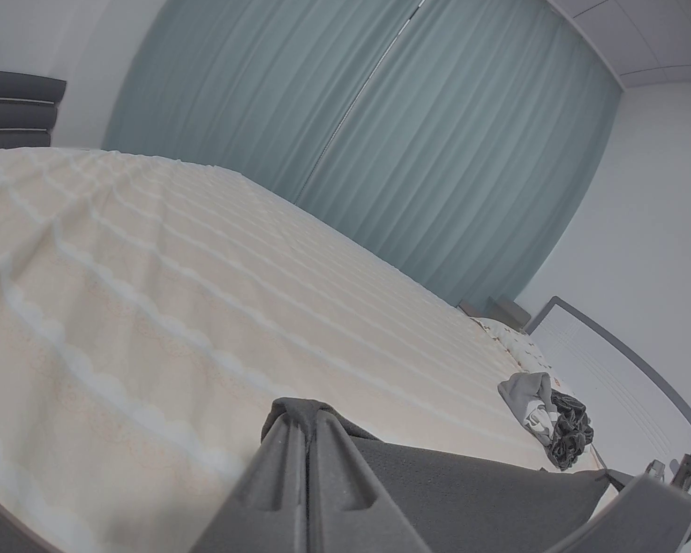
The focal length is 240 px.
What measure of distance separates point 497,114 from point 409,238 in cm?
102.3

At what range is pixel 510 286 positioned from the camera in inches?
66.46

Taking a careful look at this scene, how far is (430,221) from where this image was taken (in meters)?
1.512

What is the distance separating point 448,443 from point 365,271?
0.533 m

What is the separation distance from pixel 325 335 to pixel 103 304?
0.243 metres

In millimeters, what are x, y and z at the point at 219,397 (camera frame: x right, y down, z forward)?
(-88, 86, 146)

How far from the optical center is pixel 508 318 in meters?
1.545

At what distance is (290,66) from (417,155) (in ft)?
3.044

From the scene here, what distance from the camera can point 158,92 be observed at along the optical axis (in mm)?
1115

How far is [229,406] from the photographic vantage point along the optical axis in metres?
0.145

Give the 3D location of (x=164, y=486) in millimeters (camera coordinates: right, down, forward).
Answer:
(-89, 109, 76)

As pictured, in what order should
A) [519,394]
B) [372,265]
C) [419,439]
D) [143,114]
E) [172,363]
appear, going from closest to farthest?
[172,363] → [419,439] → [519,394] → [372,265] → [143,114]

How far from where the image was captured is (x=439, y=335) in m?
0.637

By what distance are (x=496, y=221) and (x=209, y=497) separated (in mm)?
1871

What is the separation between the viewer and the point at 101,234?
187 millimetres

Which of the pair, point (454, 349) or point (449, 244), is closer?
point (454, 349)

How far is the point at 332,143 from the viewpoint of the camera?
1.344 meters

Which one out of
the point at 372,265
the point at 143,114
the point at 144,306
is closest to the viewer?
the point at 144,306

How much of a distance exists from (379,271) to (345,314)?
1.586ft

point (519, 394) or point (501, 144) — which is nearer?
point (519, 394)

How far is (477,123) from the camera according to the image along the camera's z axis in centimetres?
132.4

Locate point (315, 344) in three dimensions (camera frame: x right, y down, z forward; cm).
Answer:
(-3.4, 7.9, 27.5)

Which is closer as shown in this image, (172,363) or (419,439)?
(172,363)
